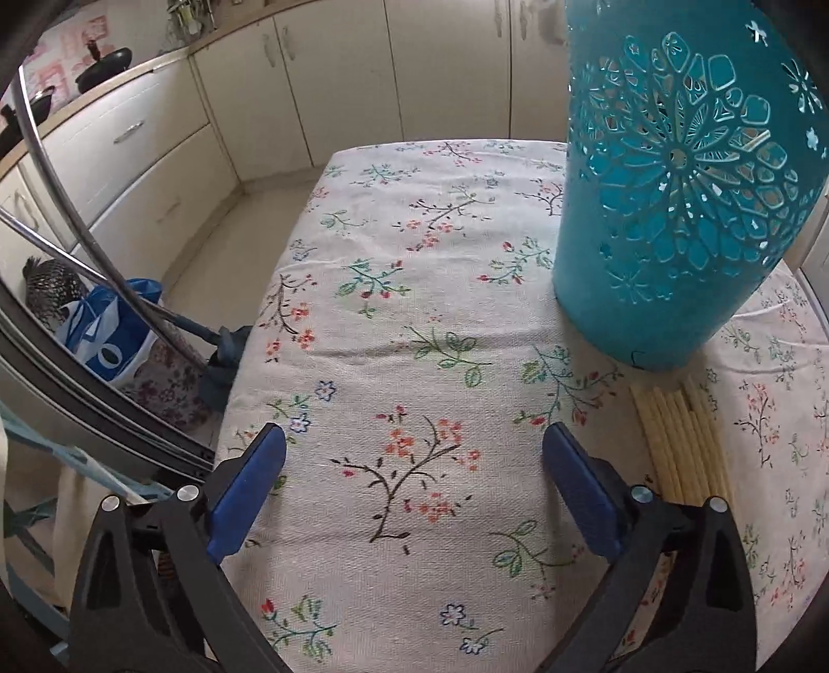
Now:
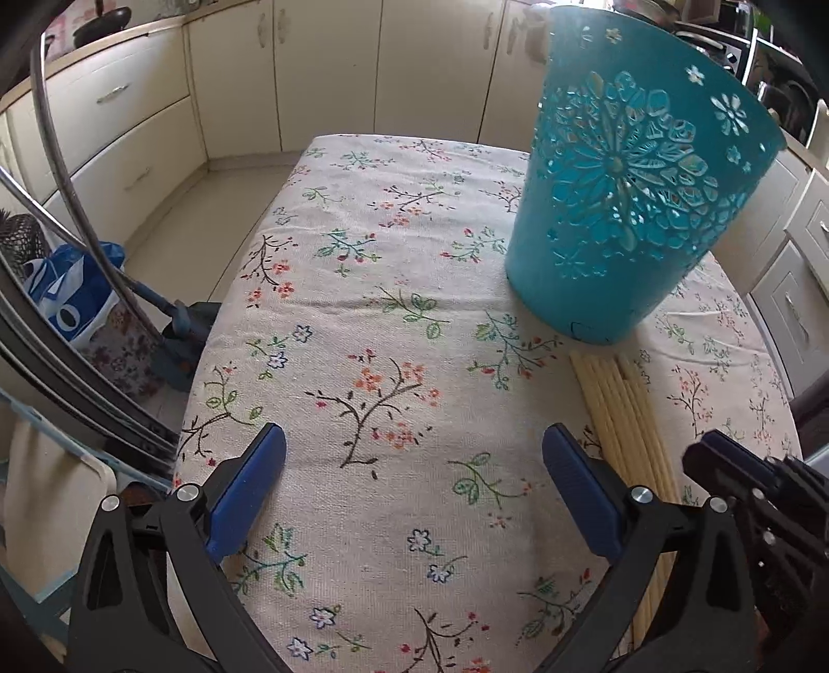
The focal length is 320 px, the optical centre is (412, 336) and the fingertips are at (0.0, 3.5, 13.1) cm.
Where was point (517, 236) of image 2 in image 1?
[564, 251]
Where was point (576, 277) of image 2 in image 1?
[637, 302]
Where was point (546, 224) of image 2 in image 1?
[597, 239]
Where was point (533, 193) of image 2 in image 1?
[577, 199]
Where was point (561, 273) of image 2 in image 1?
[619, 297]
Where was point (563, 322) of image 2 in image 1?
[623, 349]
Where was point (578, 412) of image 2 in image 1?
[637, 455]
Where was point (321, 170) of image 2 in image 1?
[340, 190]
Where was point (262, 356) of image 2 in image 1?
[284, 419]
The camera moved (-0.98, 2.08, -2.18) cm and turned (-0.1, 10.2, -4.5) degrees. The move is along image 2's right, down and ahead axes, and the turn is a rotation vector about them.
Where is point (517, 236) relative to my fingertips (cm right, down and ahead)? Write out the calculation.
Match in image 1: (564, 251)
Lens distortion: too large to triangulate
Depth by eye ≈ 16.7 cm
Right of the camera ≈ 6.0 cm
Down from the camera ≈ -5.7 cm
From the fingertips = (right, down, depth) − fingertips = (6.0, -5.7, 16.7) − (0.0, 3.5, 13.1) = (6.0, -9.2, 3.6) cm
Would the fingertips close on that exact spot? no
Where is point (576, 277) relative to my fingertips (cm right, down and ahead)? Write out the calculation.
Match in image 1: (637, 302)
Lens distortion: too large to triangulate
Depth by eye ≈ 13.7 cm
Right of the camera ≈ 7.9 cm
Down from the camera ≈ -2.8 cm
From the fingertips = (right, down, depth) − fingertips = (7.9, -2.8, 13.7) − (0.0, 3.5, 13.1) = (7.9, -6.3, 0.6) cm
Would the fingertips close on that exact spot? no
